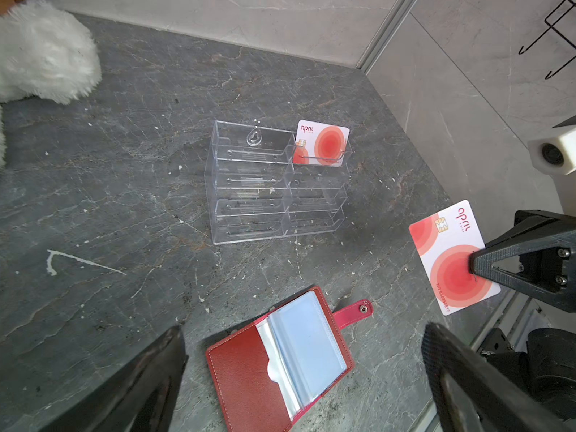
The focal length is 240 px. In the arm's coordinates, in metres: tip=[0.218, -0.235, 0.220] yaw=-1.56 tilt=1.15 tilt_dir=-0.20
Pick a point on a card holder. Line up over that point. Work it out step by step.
Card holder: pixel (282, 362)
Going straight down, the gripper lands at: (218, 376)
Offset right in the picture ~ 0.067 m
Offset up in the picture ~ 0.013 m
Picture right, in the arm's axes = (cos(yaw), sin(yaw)) = (cos(-1.56), sin(-1.56)) = (0.011, -1.000)
Picture up, in the arm's axes = (-sin(yaw), cos(yaw)) = (1.000, 0.011)
Move = offset right * picture right + offset up * picture up = 0.067 * (0.011, -1.000) + 0.013 * (1.000, 0.011) = (0.014, -0.067) m
Goal = tip + move = (0.218, -0.235) + (0.014, -0.067) = (0.232, -0.302) m
Length of the move = sqrt(0.014**2 + (-0.067)**2) = 0.068 m
Lined up to begin with (within 0.02 m)? 0.068 >= 0.02, so no
